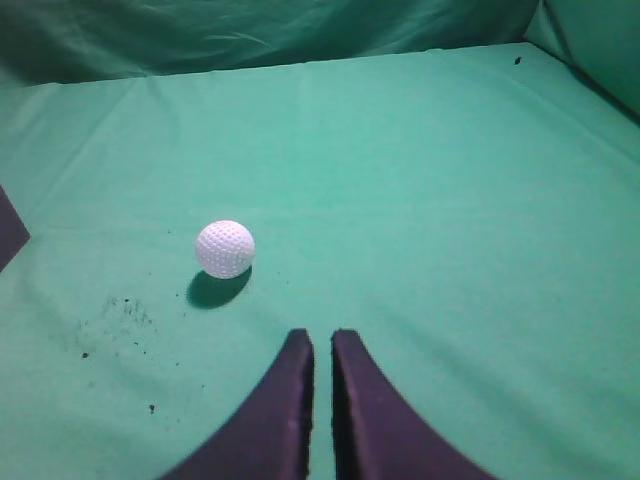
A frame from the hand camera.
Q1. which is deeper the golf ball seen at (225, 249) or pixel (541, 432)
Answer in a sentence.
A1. Of the golf ball seen at (225, 249) and pixel (541, 432), the more remote from the camera is the golf ball seen at (225, 249).

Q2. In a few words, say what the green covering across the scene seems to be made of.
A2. Fabric or thin sheeting

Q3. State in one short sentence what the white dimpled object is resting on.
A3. The white dimpled object is on the green surface.

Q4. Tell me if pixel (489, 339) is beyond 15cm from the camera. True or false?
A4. true

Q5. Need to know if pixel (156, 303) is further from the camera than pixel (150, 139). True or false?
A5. false

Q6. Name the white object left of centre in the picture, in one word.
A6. Ball

